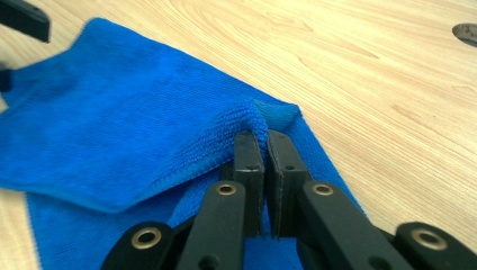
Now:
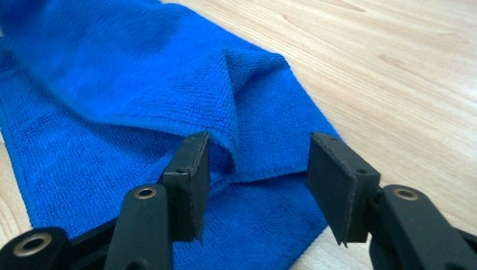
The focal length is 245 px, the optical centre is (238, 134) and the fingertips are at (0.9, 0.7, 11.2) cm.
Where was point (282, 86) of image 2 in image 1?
[296, 135]
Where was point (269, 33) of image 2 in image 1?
[284, 75]
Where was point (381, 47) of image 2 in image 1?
[395, 97]
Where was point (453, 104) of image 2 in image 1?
[467, 162]
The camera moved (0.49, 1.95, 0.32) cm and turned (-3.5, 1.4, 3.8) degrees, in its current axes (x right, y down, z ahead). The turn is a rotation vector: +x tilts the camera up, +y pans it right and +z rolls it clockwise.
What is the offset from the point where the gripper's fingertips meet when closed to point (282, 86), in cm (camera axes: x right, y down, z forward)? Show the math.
In image 1: (296, 135)
Lens distortion: small
Corrected for the turn = (296, 135) rotated by (3.5, -1.4, -3.8) degrees = (289, 116)
Shift in y = 116 − 86 = 30 px
Pixels from centre = 116 − 134 = -18 px
Depth = (focal length × move down − pixels from centre × move ahead) / shift = (245 × 1.95 − (-18) × 0.32) / 30 = (477.75 − (-5.76)) / 30 = 483.51 / 30 = 16.1 cm
Right of the camera = (x − centre x) × depth / focal length = (282 − 238) × 16.1 / 245 = 2.9 cm
Down from the camera = (y − centre y) × depth / focal length = (86 − 134) × 16.1 / 245 = -3.2 cm
Offset = (right, down, depth) − fingertips = (2.9, -3.2, 16.1) − (0.9, 0.7, 11.2) = (2.0, -3.9, 4.9) cm
Between the fingers? no
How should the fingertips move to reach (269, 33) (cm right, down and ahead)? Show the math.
In image 1: (284, 75)
Lens distortion: small
Corrected for the turn = (284, 75) rotated by (3.5, -1.4, -3.8) degrees = (274, 56)
Shift in y = 56 − 33 = 23 px
Pixels from centre = 56 − 134 = -78 px
Depth = (focal length × move down − pixels from centre × move ahead) / shift = (245 × 1.95 − (-78) × 0.32) / 23 = (477.75 − (-24.96)) / 23 = 502.71 / 23 = 21.9 cm
Right of the camera = (x − centre x) × depth / focal length = (269 − 238) × 21.9 / 245 = 2.8 cm
Down from the camera = (y − centre y) × depth / focal length = (33 − 134) × 21.9 / 245 = -9.0 cm
Offset = (right, down, depth) − fingertips = (2.8, -9.0, 21.9) − (0.9, 0.7, 11.2) = (1.9, -9.7, 10.7) cm
Between the fingers? no
